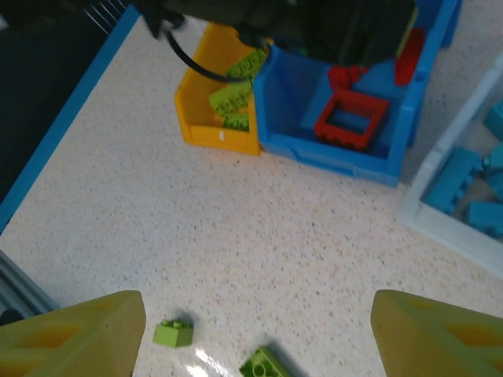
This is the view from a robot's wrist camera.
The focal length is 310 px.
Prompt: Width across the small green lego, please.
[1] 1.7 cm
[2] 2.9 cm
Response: [2]

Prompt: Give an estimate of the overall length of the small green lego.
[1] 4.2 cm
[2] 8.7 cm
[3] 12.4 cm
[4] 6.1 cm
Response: [1]

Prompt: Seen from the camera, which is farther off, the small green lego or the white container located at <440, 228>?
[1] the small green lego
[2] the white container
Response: [1]

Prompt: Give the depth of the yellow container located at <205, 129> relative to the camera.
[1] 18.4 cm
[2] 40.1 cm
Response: [2]

